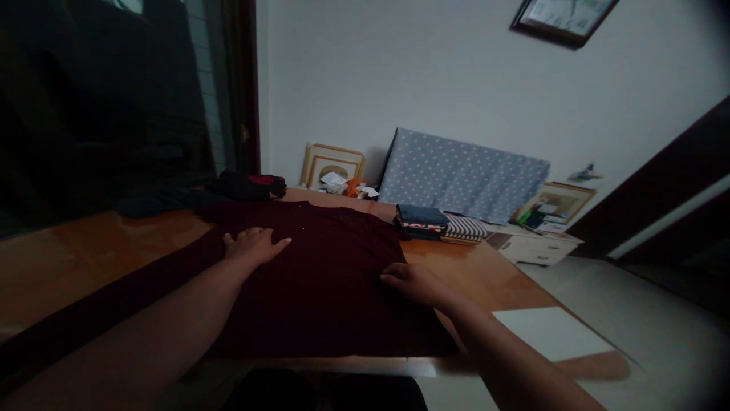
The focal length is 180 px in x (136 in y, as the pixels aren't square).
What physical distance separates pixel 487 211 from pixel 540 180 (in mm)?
502

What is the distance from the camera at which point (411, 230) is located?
25.44 inches

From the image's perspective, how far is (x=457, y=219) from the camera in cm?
66.9

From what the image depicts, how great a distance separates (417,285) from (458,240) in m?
0.41

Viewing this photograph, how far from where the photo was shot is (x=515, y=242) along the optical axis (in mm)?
1707

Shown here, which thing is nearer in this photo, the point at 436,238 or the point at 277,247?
the point at 277,247

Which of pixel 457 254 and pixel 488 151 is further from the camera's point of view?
pixel 488 151

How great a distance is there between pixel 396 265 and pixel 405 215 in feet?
0.93

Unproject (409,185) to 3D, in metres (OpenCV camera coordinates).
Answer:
(0.350, -0.273, 1.471)

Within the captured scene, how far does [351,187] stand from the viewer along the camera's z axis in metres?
1.44

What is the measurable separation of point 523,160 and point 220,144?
7.442 feet

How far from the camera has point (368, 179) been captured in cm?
156.6

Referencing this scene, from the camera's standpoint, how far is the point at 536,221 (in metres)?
2.05

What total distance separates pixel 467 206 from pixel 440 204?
0.25 m

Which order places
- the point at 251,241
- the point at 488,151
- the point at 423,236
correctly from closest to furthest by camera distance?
the point at 251,241 < the point at 423,236 < the point at 488,151

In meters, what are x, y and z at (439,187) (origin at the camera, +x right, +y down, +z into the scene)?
(0.602, -0.256, 1.511)

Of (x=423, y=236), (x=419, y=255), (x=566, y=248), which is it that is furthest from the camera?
(x=566, y=248)

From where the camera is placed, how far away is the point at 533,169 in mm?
1412

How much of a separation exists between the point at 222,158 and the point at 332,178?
78.1cm

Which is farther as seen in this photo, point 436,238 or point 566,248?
point 566,248

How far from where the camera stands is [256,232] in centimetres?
43.9

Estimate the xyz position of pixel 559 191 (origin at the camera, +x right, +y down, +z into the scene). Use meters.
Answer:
(1.979, -0.271, 1.874)

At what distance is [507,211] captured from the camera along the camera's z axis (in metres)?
1.71
